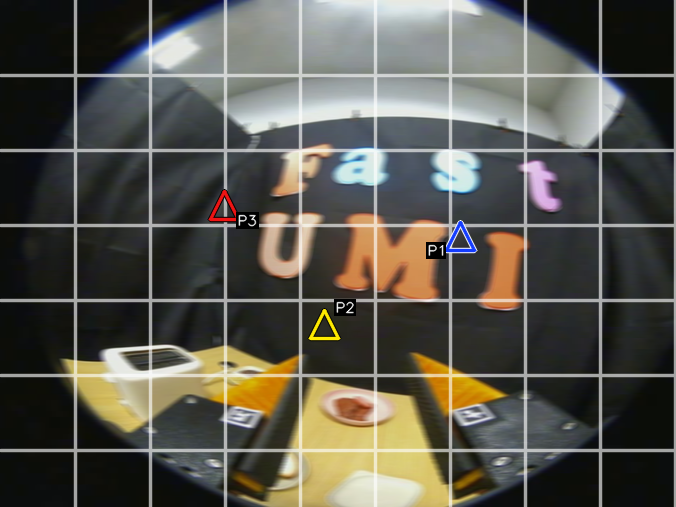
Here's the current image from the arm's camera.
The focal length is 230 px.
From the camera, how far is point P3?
It's roughly 1162 millimeters from the lens.
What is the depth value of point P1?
Roughly 735 millimeters from the viewpoint.
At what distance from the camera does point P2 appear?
Its depth is about 838 millimeters.
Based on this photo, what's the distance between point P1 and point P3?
About 1176 millimeters apart.
